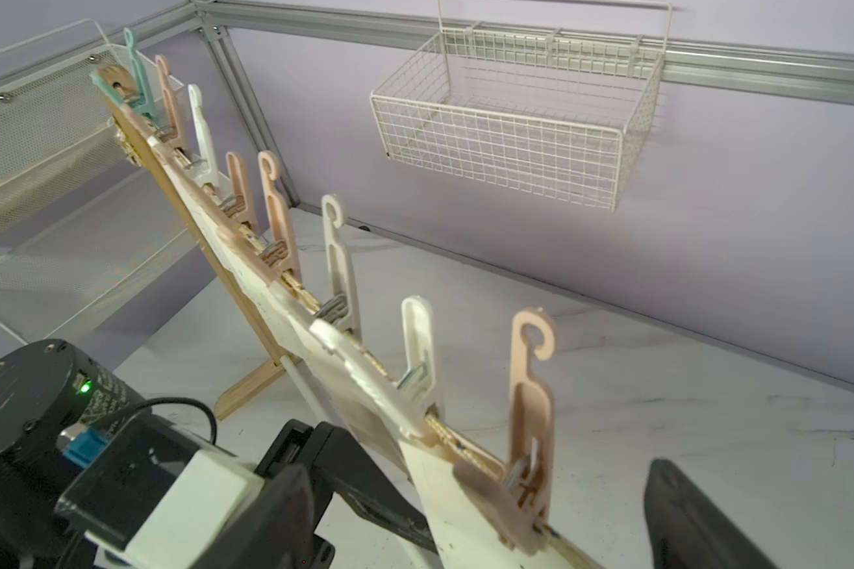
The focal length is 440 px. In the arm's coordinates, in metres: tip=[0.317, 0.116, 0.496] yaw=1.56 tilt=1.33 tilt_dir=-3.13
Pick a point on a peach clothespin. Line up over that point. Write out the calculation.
Peach clothespin: pixel (282, 253)
Where the gripper would land: below the picture
Offset right in the picture ≈ -0.106 m
Offset up in the picture ≈ 0.131 m
Picture right, in the arm's axes = (cos(yaw), sin(yaw)) = (cos(1.56), sin(1.56)) = (0.011, 1.000)
Picture up, in the arm's axes = (-sin(yaw), cos(yaw)) = (-1.000, 0.011)
Move = offset right · picture right + offset up · picture up = -0.106 · (0.011, 1.000) + 0.131 · (-1.000, 0.011) = (-0.132, -0.105) m
Goal = tip + move = (0.317, 0.116) + (-0.132, -0.105) = (0.185, 0.011) m
Length of the move = √((-0.132)² + (-0.105)²) = 0.169 m
Lined up already (within 0.02 m)? 0.169 ≥ 0.02, so no
